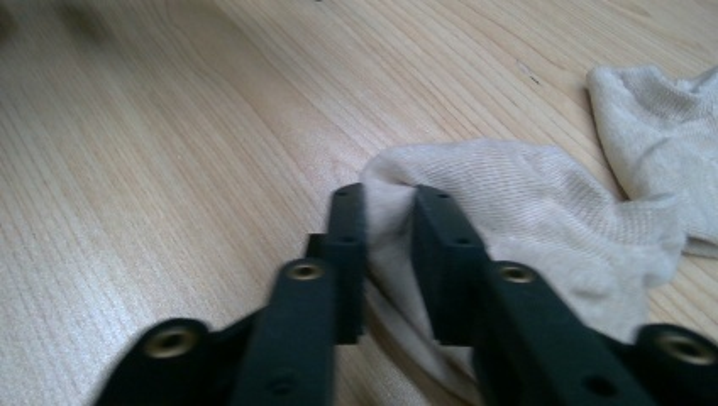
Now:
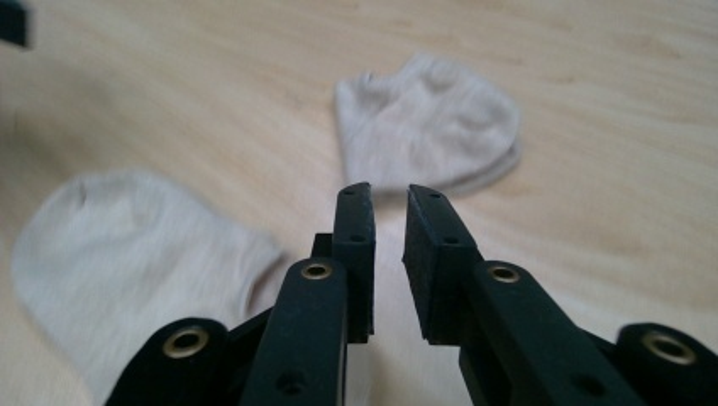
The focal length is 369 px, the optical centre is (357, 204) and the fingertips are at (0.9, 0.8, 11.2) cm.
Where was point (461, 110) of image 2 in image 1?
out of view
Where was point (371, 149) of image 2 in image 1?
[685, 174]
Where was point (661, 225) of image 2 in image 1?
out of view
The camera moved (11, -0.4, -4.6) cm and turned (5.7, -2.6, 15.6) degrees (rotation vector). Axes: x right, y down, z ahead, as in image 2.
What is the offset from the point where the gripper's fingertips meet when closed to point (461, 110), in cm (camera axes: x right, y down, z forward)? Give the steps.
Same point in image 1: out of view, so can't triangulate
Depth by eye: about 17.7 cm
Right of the camera = (x - centre x) * depth / focal length = (461 - 357) * 17.7 / 369 = 5.0 cm
Down from the camera = (y - centre y) * depth / focal length = (110 - 204) * 17.7 / 369 = -4.5 cm
Offset = (right, down, depth) - fingertips = (5.0, -4.5, 17.7) - (0.9, 0.8, 11.2) = (4.1, -5.3, 6.5) cm
Between the fingers? no
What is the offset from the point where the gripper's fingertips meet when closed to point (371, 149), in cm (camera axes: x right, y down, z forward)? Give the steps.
Same point in image 1: (685, 174)
Lens distortion: small
With the camera's turn undone = (685, 174) rotated by (-5.7, 2.6, -15.6) degrees = (695, 118)
Shift in x = 695 - 371 = 324 px
Pixels from centre = 695 - 357 = 338 px
Depth = (focal length * move right - pixels from centre * move ahead) / shift = (369 * 11 - 338 * (-4.6)) / 324 = (4059 - (-1554.8)) / 324 = 5613.8 / 324 = 17.3 cm
Right of the camera = (x - centre x) * depth / focal length = (371 - 357) * 17.3 / 369 = 0.7 cm
Down from the camera = (y - centre y) * depth / focal length = (149 - 204) * 17.3 / 369 = -2.6 cm
Offset = (right, down, depth) - fingertips = (0.7, -2.6, 17.3) - (0.9, 0.8, 11.2) = (-0.2, -3.4, 6.1) cm
Between the fingers? no
